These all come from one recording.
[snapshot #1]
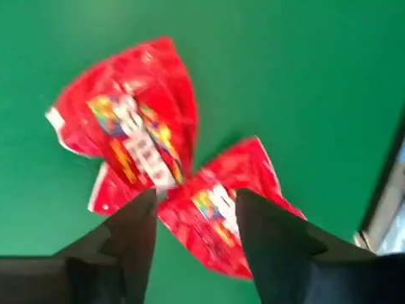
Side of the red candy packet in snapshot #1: left.
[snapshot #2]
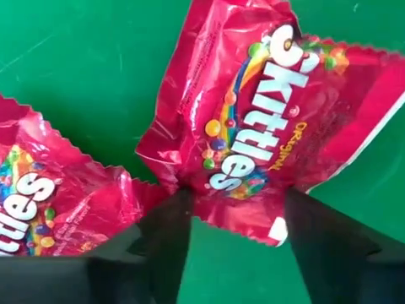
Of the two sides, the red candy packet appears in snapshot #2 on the right.
